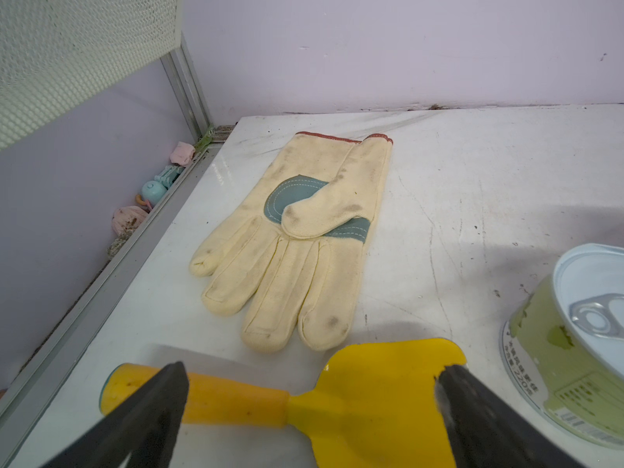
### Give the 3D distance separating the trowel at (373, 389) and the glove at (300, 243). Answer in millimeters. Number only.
114

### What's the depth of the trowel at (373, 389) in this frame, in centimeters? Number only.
15.2

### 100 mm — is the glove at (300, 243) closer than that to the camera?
no

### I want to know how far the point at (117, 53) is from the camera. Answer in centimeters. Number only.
16.2

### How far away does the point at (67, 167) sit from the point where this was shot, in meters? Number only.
0.271

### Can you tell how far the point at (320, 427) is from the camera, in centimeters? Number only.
14.4

